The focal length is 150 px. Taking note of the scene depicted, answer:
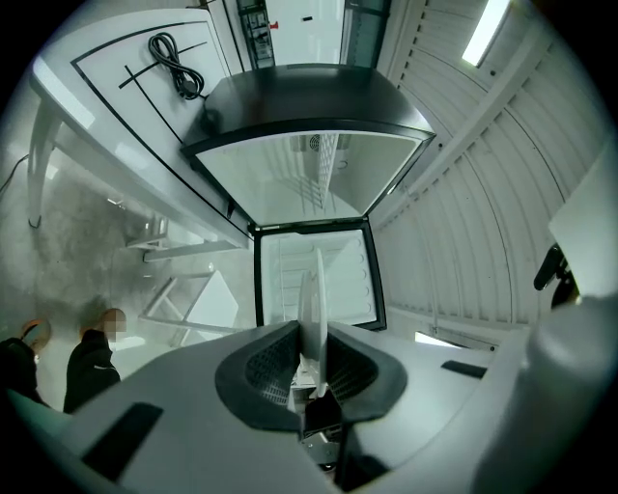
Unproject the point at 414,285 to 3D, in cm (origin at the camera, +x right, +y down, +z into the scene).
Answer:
(200.2, 67.4, 234.6)

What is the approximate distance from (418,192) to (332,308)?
2.520 metres

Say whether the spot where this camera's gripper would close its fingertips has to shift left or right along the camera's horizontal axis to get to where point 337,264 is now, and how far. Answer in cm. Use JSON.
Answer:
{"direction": "right", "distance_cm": 9.9}

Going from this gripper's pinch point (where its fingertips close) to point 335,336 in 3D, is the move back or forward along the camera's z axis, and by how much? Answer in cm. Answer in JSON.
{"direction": "back", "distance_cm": 2.7}

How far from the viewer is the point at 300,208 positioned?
22.30 inches

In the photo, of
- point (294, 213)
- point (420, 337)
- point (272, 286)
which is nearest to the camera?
point (272, 286)

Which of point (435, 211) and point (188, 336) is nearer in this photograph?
point (188, 336)

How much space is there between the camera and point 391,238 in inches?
121.09

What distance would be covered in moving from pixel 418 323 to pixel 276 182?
10.122ft

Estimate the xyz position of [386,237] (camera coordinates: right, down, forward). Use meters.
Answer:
(1.916, -0.275, 3.293)

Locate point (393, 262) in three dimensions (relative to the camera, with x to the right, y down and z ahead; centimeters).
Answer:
(196.9, 31.6, 307.4)

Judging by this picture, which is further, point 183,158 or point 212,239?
point 212,239

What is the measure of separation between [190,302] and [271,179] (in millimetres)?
1167

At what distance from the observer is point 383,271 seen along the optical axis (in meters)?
3.554

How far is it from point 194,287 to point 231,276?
2.247ft

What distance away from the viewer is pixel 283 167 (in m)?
0.530

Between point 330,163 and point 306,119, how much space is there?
163 millimetres

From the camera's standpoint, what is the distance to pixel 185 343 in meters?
0.797

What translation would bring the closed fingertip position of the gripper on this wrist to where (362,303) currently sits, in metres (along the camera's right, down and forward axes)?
(0.184, 0.137, 0.368)

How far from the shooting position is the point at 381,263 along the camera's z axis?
11.919ft

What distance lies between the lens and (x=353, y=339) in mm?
77

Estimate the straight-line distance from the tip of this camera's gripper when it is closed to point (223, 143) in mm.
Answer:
281

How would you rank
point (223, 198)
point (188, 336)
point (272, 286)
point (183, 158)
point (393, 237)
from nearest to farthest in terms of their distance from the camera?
point (183, 158) → point (223, 198) → point (272, 286) → point (188, 336) → point (393, 237)

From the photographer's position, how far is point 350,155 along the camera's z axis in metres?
0.490

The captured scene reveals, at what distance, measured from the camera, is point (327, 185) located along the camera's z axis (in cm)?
41.0

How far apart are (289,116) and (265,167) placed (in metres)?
0.385
